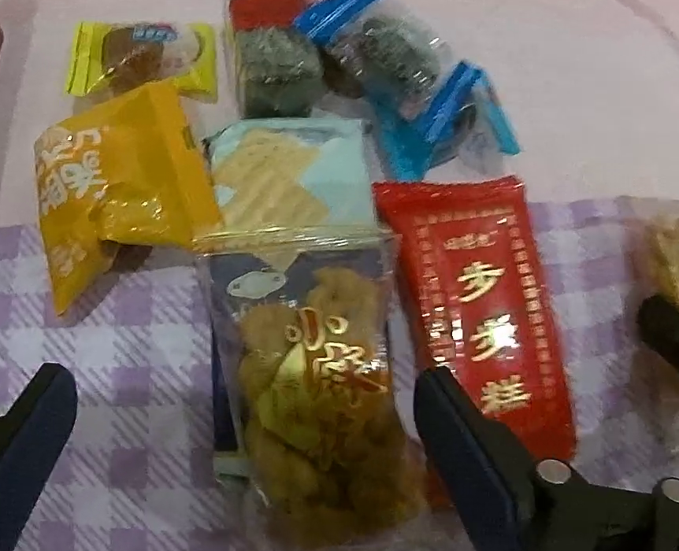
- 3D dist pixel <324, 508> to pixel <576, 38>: 25.7 centimetres
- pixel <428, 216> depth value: 15.9 centimetres
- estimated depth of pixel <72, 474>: 12.5 centimetres
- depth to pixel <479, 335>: 15.1 centimetres
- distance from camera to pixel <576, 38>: 22.4 centimetres
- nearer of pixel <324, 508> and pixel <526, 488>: pixel <526, 488>
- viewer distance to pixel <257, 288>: 12.4 centimetres
